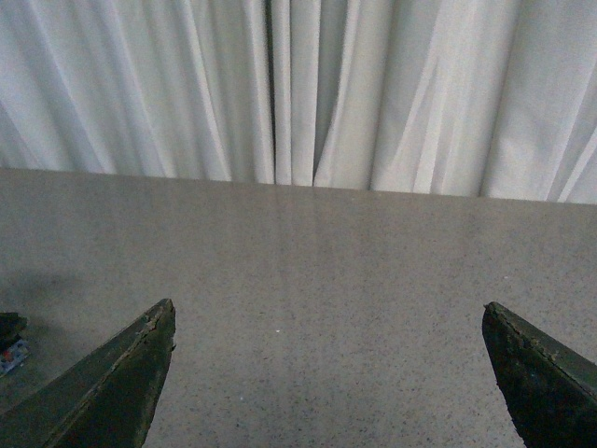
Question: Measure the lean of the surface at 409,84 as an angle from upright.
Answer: approximately 4 deg

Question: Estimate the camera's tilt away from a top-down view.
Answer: approximately 59 deg

